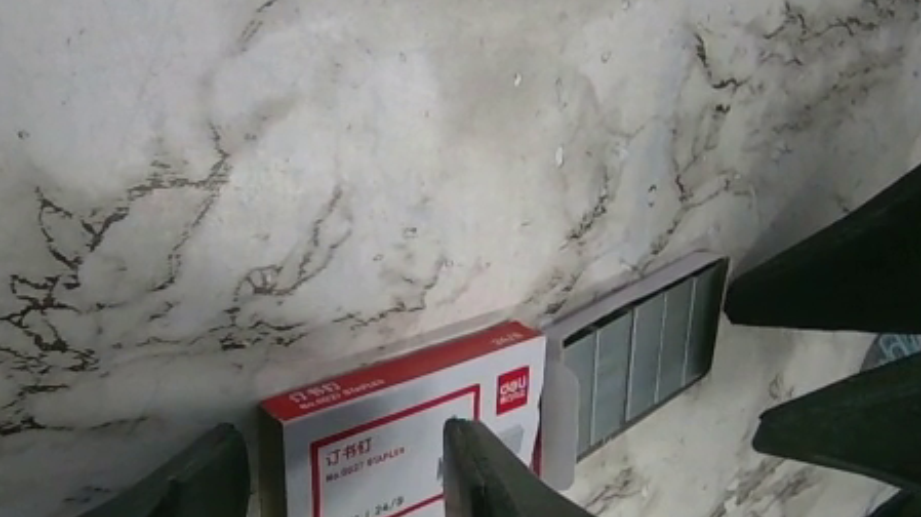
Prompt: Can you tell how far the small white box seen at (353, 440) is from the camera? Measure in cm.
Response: 16 cm

